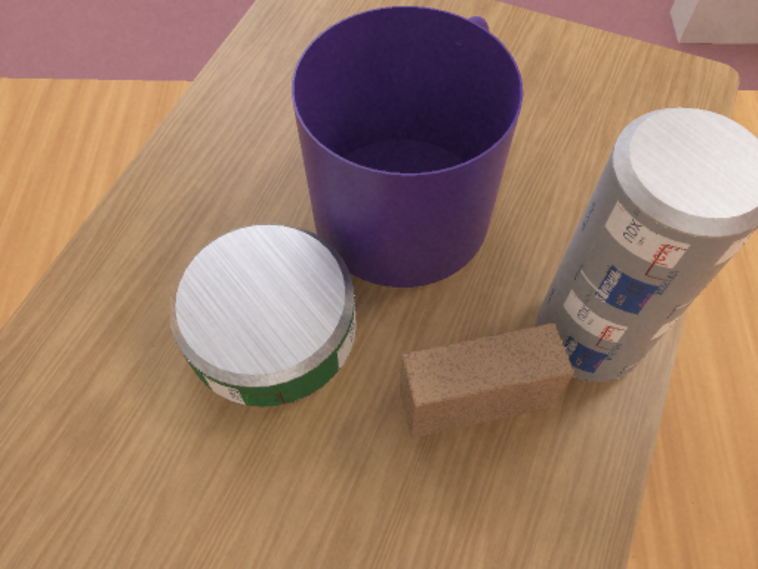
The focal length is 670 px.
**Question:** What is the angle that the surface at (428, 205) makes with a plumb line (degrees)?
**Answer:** 1

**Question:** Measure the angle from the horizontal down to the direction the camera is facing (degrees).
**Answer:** 61

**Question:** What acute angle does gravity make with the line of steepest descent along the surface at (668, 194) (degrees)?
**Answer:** 89

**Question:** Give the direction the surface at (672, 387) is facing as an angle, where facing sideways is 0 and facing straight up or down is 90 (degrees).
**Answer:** 87

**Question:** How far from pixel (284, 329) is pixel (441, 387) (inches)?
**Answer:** 2.9

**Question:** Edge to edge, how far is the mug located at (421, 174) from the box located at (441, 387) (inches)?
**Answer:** 2.1

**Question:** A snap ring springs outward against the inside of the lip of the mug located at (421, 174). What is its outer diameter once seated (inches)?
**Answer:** 3.8

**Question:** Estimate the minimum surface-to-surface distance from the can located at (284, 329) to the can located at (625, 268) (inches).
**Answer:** 3.5

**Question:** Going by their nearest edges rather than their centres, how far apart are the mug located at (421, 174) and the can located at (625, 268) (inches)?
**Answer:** 1.7

